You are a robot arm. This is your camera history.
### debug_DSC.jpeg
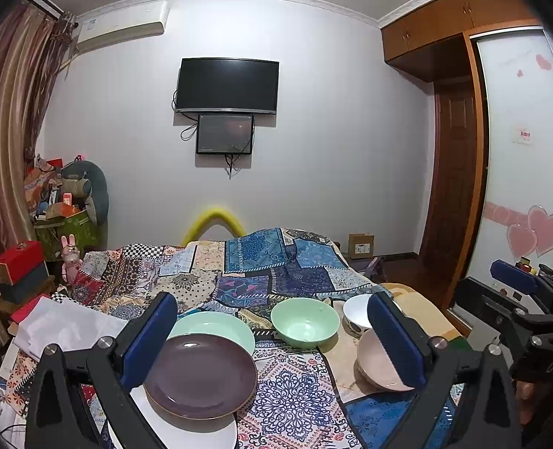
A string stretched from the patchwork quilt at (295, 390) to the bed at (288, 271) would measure 19.2 in.
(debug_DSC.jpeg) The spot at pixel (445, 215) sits 72.9 in from the camera.
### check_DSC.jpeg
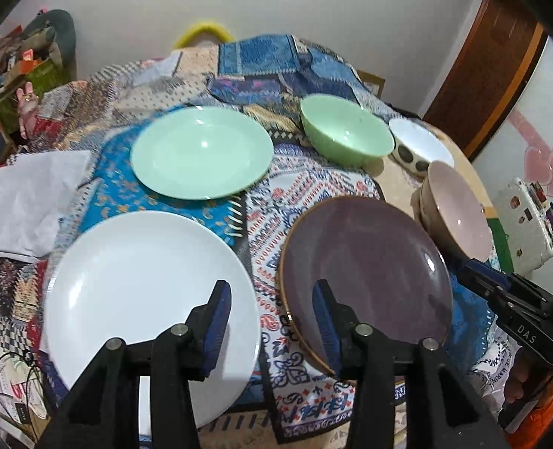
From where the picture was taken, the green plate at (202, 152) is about 11.0 in away.
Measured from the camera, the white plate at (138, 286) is 6.6 in away.
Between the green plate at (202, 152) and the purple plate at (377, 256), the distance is 9.6 in.
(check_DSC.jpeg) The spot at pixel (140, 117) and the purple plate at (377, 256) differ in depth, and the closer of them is the purple plate at (377, 256).
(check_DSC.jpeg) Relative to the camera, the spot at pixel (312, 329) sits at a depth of 6.2 in.
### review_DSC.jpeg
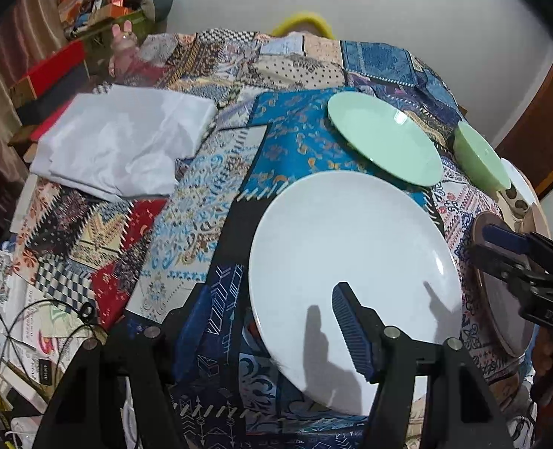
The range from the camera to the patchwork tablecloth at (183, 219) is 9.1 in.
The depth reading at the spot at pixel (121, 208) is 11.6 in.
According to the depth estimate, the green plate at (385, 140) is 10.7 in from the camera.
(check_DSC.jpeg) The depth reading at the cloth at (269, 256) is 8.4 in.
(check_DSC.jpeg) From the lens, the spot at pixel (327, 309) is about 3.7 in away.
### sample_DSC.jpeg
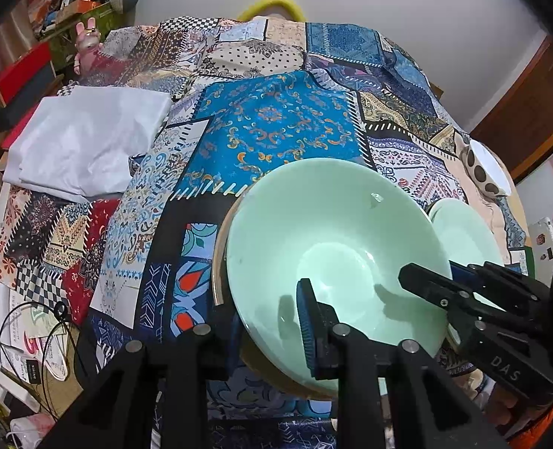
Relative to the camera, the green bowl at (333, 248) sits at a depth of 6.4 in.
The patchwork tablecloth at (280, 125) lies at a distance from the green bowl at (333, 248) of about 6.4 in.
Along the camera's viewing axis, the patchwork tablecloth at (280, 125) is 9.9 in out.
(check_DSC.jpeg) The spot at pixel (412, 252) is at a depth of 8.7 in.
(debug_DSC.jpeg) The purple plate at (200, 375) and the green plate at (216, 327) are 6.0 in apart.
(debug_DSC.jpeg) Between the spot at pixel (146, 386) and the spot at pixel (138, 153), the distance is 65.3 in.
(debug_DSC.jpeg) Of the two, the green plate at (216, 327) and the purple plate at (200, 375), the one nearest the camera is the purple plate.
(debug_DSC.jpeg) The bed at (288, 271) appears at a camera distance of 30.9 in.
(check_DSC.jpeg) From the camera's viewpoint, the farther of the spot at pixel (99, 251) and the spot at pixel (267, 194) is the spot at pixel (267, 194).
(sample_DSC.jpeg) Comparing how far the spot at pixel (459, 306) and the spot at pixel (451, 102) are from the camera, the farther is the spot at pixel (451, 102).
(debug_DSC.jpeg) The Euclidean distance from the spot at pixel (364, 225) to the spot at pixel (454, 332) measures 68.5 in.
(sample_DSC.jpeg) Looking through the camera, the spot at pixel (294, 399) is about 5.2 in away.
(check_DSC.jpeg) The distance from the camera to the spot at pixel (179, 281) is 7.0 in.
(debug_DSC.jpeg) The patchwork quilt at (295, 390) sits 12.3 in from the camera.
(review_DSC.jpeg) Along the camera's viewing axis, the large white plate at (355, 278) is 6.3 in out.
